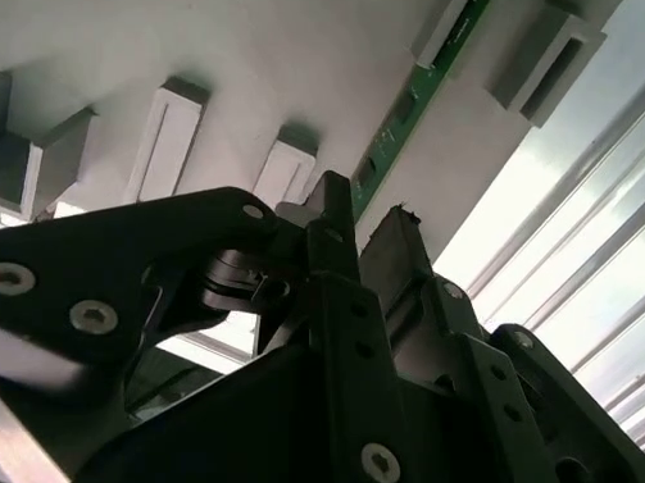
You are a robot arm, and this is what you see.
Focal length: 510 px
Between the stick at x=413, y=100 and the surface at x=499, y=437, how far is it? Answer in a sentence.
The 3D distance between the surface at x=499, y=437 and the stick at x=413, y=100 comes to 135 mm.
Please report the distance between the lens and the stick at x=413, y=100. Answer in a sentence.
In this image, the depth of the stick at x=413, y=100 is roughly 183 mm.
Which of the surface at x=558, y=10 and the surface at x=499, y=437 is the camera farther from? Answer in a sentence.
From the camera's viewpoint, the farther of the surface at x=558, y=10 and the surface at x=499, y=437 is the surface at x=558, y=10.
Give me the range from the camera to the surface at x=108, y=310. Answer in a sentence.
The surface at x=108, y=310 sits 71 mm from the camera.
